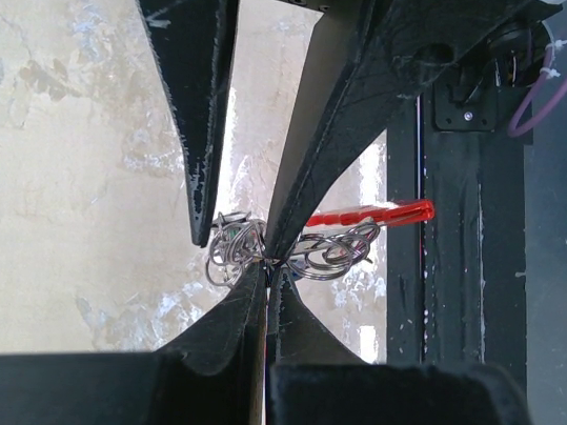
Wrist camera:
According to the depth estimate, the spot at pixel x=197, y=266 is 17.8 in from the camera.
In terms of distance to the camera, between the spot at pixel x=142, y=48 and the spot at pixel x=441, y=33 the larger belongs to the spot at pixel x=142, y=48.
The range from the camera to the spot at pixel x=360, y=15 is 2.9 in.
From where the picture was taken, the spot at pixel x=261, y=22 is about 18.4 in away.
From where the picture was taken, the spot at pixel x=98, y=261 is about 17.8 in away.
